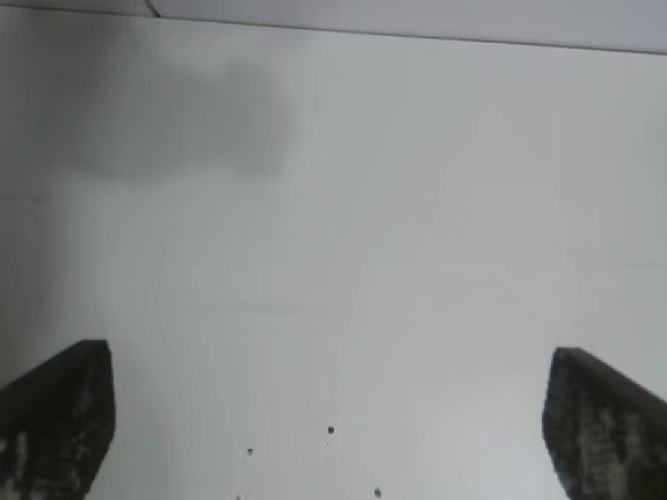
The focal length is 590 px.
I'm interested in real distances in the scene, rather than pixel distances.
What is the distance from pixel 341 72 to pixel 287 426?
0.686 feet

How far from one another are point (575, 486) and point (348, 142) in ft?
0.867

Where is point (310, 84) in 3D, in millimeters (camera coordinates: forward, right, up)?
(352, -14, 99)

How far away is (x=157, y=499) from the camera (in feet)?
1.125

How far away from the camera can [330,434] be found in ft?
1.127

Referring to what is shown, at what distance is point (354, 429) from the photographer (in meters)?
0.344

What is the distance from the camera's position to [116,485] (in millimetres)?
343

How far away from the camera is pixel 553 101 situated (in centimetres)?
35.1

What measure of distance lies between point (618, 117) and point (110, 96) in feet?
0.984

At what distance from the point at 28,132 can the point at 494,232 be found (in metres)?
0.280

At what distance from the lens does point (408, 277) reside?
34.7 cm

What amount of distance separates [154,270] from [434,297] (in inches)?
6.43

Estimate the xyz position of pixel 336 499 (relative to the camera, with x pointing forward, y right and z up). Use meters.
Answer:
(0.342, 0.002, -0.141)

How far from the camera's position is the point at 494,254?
1.139 feet

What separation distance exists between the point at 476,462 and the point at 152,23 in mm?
318

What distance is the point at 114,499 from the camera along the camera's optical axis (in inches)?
13.51

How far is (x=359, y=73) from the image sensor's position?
352 mm

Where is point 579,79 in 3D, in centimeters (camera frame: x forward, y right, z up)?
(35.2, 14.5, 10.1)
